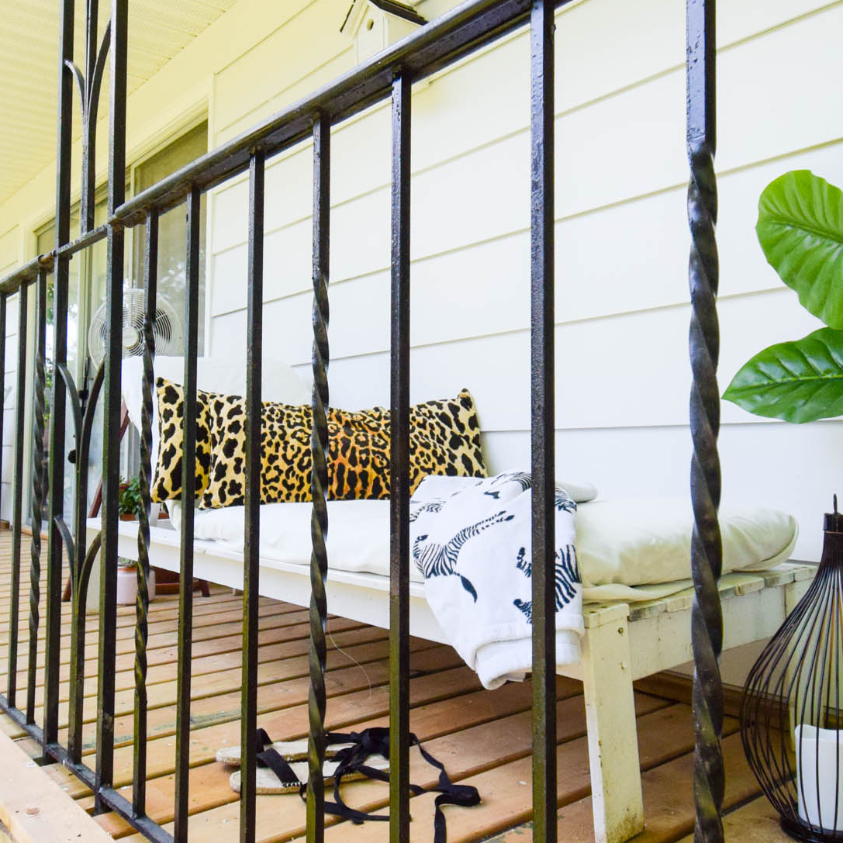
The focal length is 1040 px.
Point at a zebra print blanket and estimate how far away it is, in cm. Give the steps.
Location: (492, 570)
Opposite edges: (457, 478), (528, 671)
Size in the image = √((528 - 457)² + (671 - 478)²) = 206 px
Real size ≈ 30.7 cm
Depth = focal length × real size / size in the image = 1040 × 30.7 / 206 = 155.0 cm
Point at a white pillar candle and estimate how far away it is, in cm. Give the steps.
Location: (828, 779)
Opposite edges: (814, 723), (837, 831)
Size in the image = √((837 - 814)² + (831 - 723)²) = 110 px
Real size ≈ 15.5 cm
Depth = focal length × real size / size in the image = 1040 × 15.5 / 110 = 146.5 cm
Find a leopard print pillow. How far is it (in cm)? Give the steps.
Location: (347, 450)
Opposite edges: (213, 457), (480, 440)
Size in the image = √((480 - 213)² + (457 - 440)²) = 268 px
Real size ≈ 66.7 cm
Depth = focal length × real size / size in the image = 1040 × 66.7 / 268 = 258.8 cm
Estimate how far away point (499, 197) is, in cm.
270.9
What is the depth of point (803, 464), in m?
2.03
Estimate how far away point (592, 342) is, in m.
2.42
